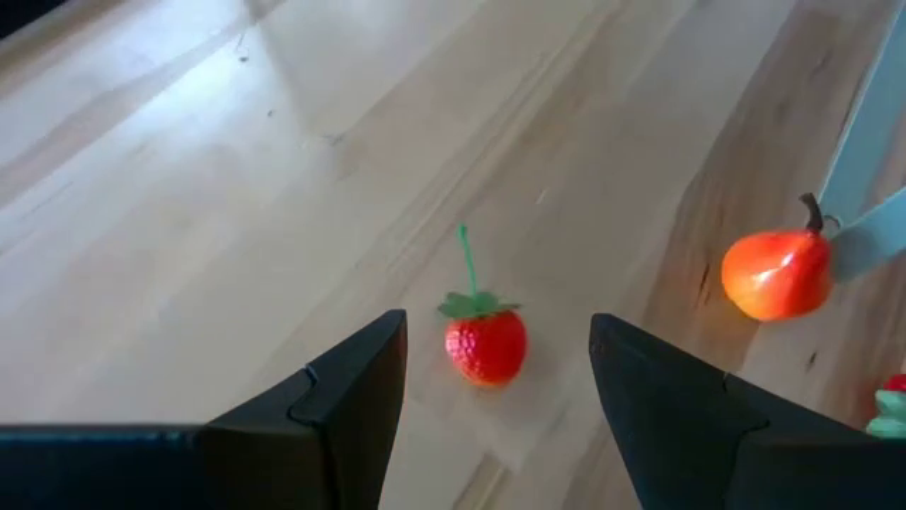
After swapping the red strawberry @ (486, 344) with the red-orange fruit @ (776, 274), is the red strawberry @ (486, 344) on the right or left side of the red-orange fruit @ (776, 274), as seen by the camera? Answer in JSON.

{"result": "right"}

If every pixel's x is replaced by image width minus x, does the red-orange fruit @ (776, 274) then sit to the left or right of the red strawberry @ (486, 344)? Answer in JSON.

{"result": "left"}

